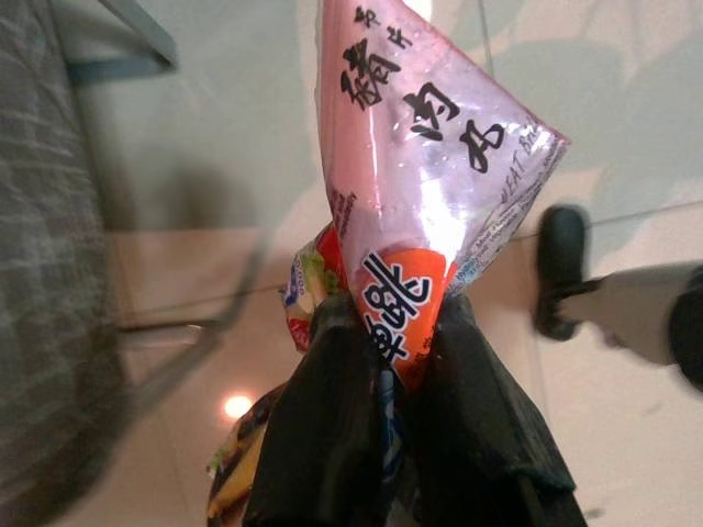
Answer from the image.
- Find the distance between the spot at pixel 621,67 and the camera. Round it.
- 59 cm
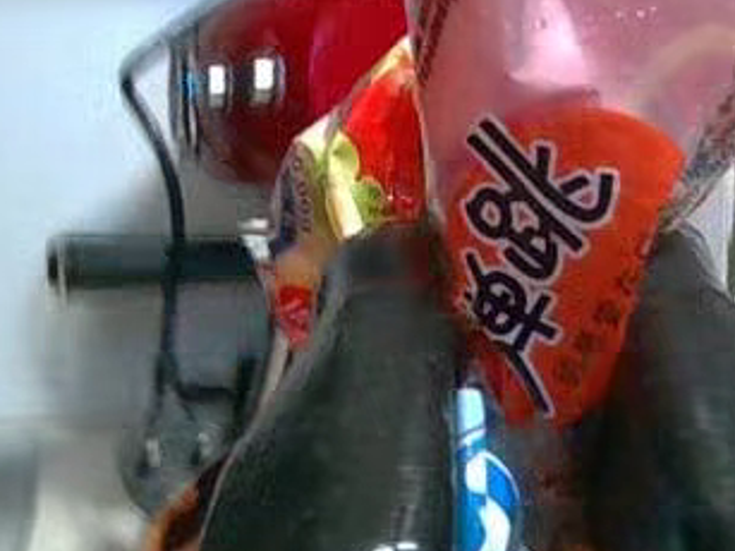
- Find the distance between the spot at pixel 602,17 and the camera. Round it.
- 6 cm
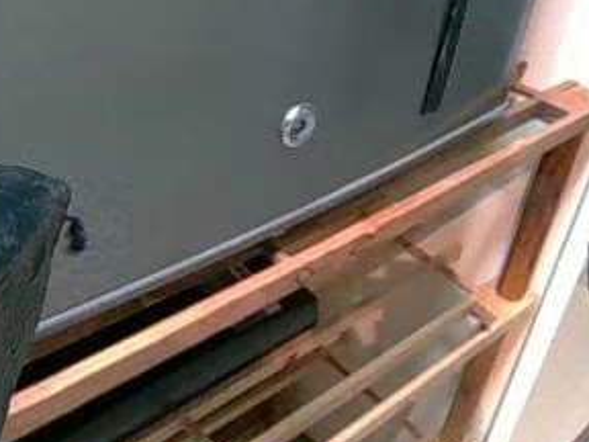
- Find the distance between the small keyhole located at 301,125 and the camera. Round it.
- 36 cm
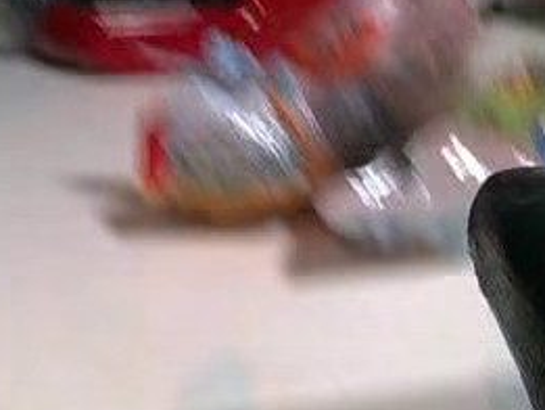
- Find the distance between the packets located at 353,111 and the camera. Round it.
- 28 cm
